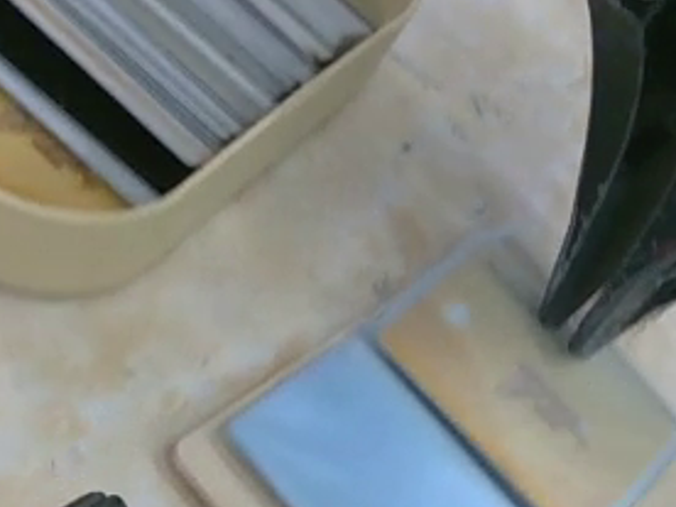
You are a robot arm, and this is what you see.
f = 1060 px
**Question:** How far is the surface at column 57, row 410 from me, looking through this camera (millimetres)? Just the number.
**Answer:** 272

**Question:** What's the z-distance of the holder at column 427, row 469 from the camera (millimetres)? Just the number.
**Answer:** 294

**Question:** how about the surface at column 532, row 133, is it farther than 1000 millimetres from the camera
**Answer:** no

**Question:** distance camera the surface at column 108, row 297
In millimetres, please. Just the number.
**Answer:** 297

